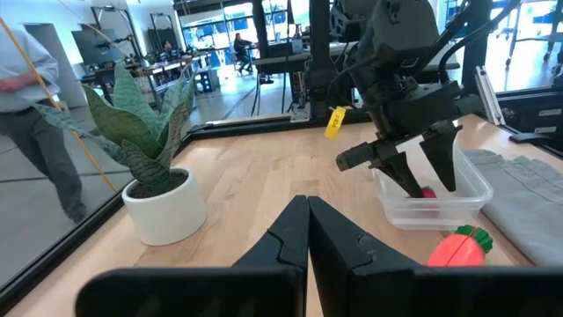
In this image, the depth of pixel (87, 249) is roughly 39.8 cm.
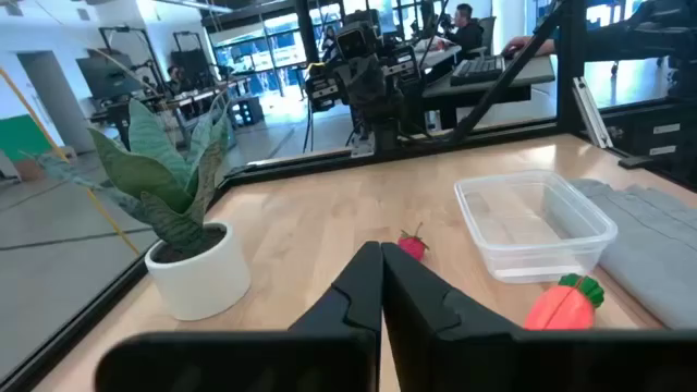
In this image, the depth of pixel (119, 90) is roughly 426.1 cm.
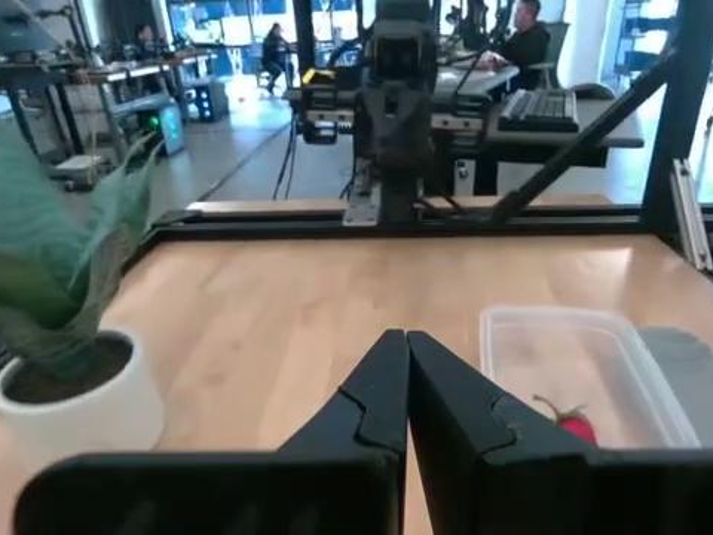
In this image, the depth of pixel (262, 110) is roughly 517.9 cm.
